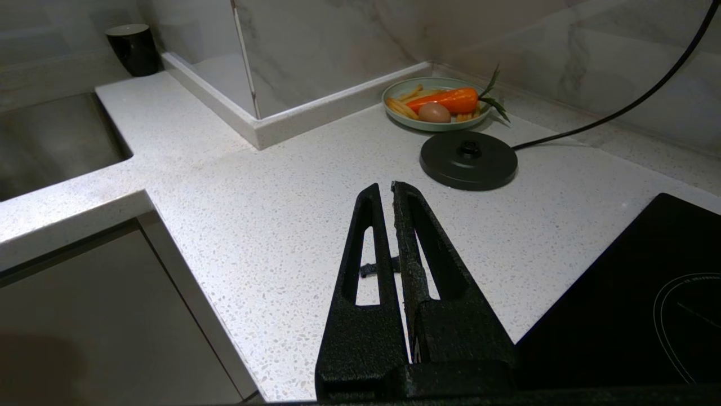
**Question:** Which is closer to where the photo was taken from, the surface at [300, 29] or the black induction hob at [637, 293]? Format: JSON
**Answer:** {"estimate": "black induction hob at [637, 293]"}

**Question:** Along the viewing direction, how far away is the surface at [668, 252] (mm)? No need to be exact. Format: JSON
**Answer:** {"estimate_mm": 395}

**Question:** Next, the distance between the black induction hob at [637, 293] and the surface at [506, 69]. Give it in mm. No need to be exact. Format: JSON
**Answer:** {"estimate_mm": 440}

